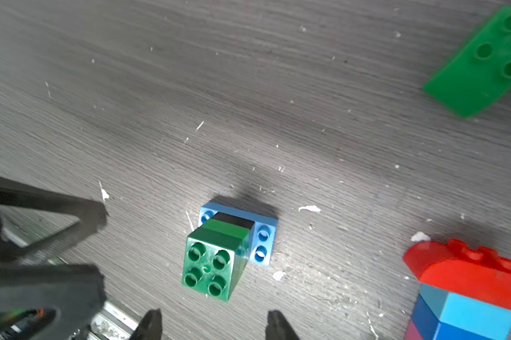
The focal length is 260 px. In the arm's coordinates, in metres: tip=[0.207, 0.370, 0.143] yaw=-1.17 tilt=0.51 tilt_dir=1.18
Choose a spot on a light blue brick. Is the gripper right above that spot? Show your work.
Light blue brick: at (457, 310)
Where the gripper would land: (274, 230)
Gap right in the picture ≈ 0.109 m
Gap up in the picture ≈ -0.029 m
Picture right, in the arm's axes = (cos(yaw), sin(yaw)) = (cos(-1.17), sin(-1.17)) = (0.390, -0.921)
Picture up, in the arm's axes = (-sin(yaw), cos(yaw)) = (0.921, 0.390)
Move = gap right × picture right + gap up × picture up = 0.109 × (0.390, -0.921) + (-0.029) × (0.921, 0.390) = (0.016, -0.112) m
Goal = tip + move = (0.207, 0.370) + (0.016, -0.112) = (0.223, 0.258) m
Distance to move = √(0.016² + (-0.112)²) = 0.113 m
Lined up (within 0.02 m)? 0.113 ≥ 0.02, so no
